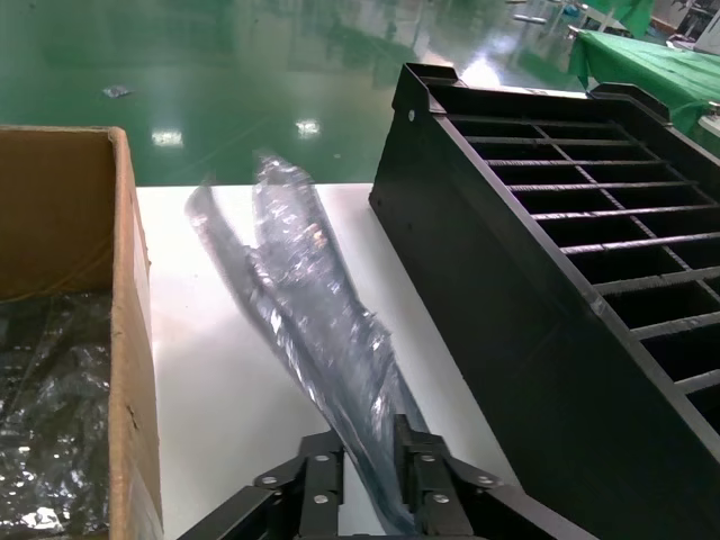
Q1. Looking at this photo, what's the depth of pixel (x=97, y=263)? Give it in cm. No need to be exact. Leave out the unit.
A1. 31

Q2. checking depth order, pixel (x=407, y=260) or pixel (x=593, y=405) nearer the camera?
A2. pixel (x=593, y=405)

Q3. Pixel (x=539, y=394) vs pixel (x=397, y=257), which is nearer the lens?
A3. pixel (x=539, y=394)

Q4. Between pixel (x=446, y=168) and pixel (x=539, y=323), which is further from where the shot was taken?
A4. pixel (x=446, y=168)

Q5. what is distance between pixel (x=397, y=257) and pixel (x=593, y=405)
Give it in cm. No need to be exact. Leave out the unit.
A5. 25

Q6. Distance, pixel (x=539, y=323) to pixel (x=97, y=263)? Give it in cm. No need to be exact. Leave out the unit.
A6. 31

